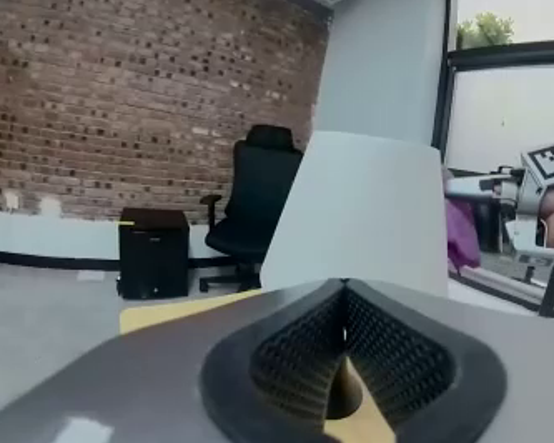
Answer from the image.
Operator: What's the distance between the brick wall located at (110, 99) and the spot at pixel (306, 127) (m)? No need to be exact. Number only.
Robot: 1.60
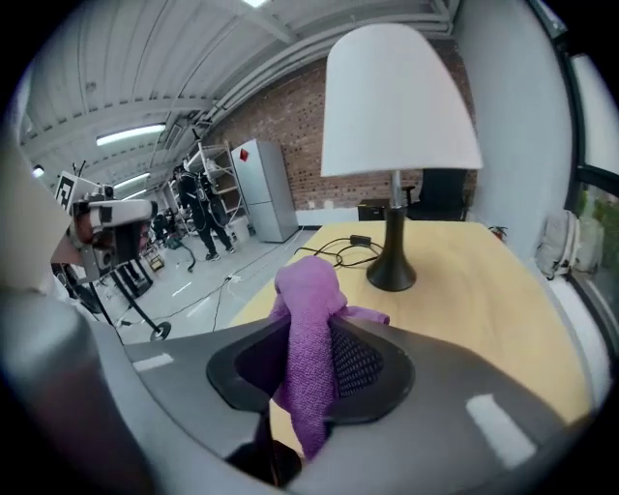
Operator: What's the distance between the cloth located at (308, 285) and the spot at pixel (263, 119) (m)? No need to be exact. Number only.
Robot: 2.85
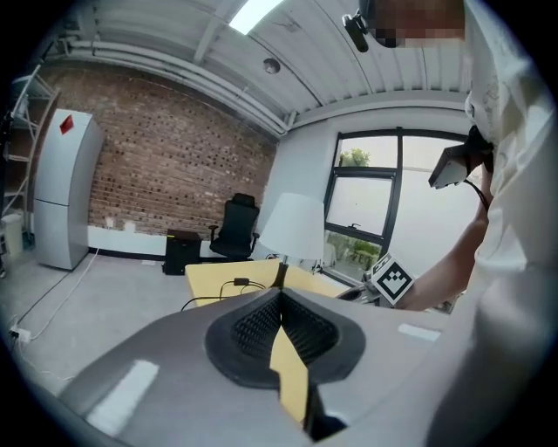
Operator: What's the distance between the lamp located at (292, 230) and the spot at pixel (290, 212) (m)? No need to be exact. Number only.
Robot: 0.05
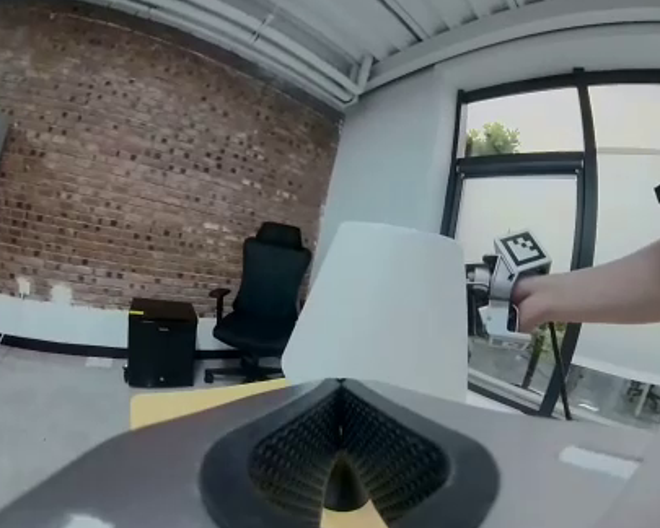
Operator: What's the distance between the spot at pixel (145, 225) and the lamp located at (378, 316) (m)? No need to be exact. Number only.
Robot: 1.89
